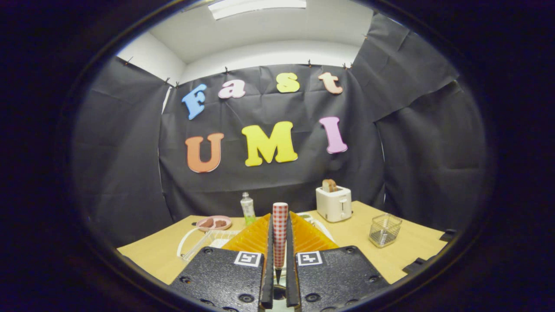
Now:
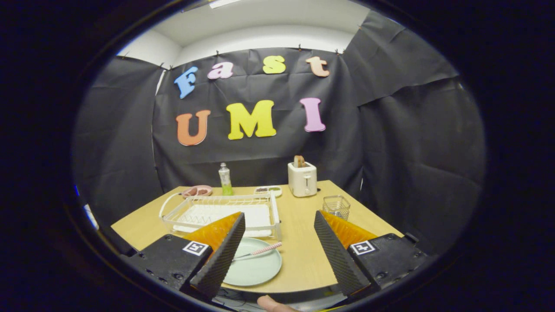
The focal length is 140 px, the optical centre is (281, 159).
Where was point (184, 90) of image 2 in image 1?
[193, 110]
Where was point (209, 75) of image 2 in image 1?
[219, 94]
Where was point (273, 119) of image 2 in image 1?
[293, 142]
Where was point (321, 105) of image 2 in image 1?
[340, 124]
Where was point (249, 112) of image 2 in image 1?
[268, 135]
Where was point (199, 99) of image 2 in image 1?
[210, 121]
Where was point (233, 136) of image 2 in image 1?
[251, 162]
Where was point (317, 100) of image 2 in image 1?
[336, 119]
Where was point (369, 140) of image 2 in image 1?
[389, 155]
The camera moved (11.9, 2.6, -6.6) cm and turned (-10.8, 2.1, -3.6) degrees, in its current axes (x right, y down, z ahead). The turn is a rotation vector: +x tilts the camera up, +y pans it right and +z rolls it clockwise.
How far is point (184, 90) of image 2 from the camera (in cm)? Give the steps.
Same point in image 1: (193, 110)
Lens distortion: too large to triangulate
Estimated depth: about 81.2 cm
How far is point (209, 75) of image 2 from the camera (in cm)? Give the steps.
Same point in image 1: (219, 94)
Lens distortion: too large to triangulate
Estimated depth: about 82.3 cm
